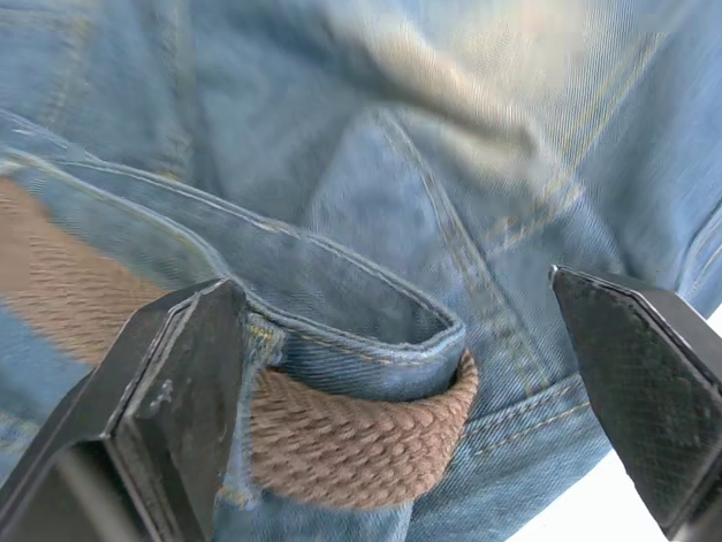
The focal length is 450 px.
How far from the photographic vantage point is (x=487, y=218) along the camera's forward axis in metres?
0.164

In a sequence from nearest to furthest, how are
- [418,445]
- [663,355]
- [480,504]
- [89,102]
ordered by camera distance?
[663,355] < [418,445] < [480,504] < [89,102]

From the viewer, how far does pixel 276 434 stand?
0.315ft

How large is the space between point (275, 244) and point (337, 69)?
9.9 cm

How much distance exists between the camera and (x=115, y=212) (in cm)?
14.1

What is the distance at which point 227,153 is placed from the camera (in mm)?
197

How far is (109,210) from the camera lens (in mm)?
142

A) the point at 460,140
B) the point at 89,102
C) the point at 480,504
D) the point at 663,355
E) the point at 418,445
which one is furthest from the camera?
the point at 89,102

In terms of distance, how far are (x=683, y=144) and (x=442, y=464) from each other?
6.37 inches

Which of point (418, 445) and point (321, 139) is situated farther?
point (321, 139)

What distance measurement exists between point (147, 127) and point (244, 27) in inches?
2.65

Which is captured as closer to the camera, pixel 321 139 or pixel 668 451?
pixel 668 451

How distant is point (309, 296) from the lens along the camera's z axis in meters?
0.138

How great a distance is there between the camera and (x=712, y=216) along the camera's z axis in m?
0.166

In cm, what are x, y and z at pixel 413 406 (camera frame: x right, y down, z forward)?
(1.2, 3.1, 10.3)

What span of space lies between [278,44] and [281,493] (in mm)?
194

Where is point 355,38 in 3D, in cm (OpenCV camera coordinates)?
(-0.3, -10.5, 20.2)

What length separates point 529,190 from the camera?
0.547ft

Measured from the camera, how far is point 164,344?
0.068m

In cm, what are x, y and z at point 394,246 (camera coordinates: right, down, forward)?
(1.2, -0.9, 16.1)

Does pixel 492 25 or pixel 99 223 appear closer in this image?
pixel 99 223

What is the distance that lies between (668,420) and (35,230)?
0.533ft

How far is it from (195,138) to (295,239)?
0.091 metres
